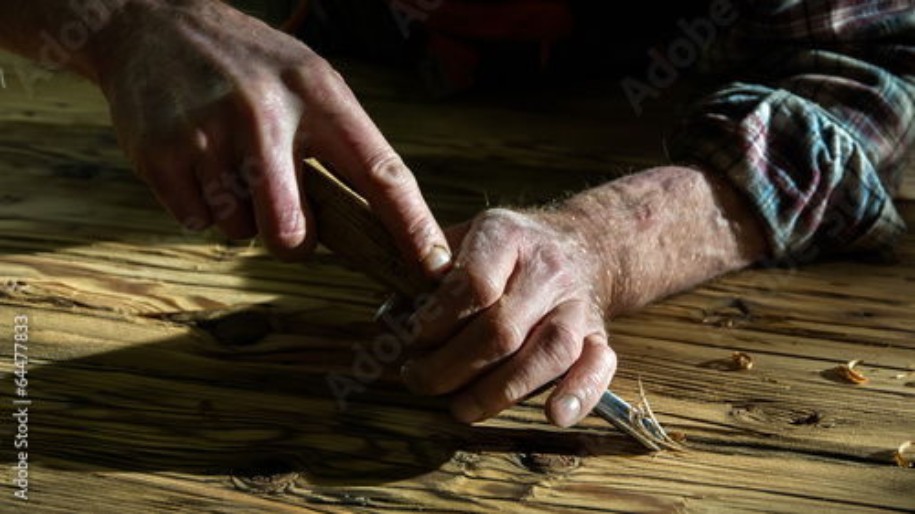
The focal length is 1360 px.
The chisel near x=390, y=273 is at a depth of 0.664 meters.
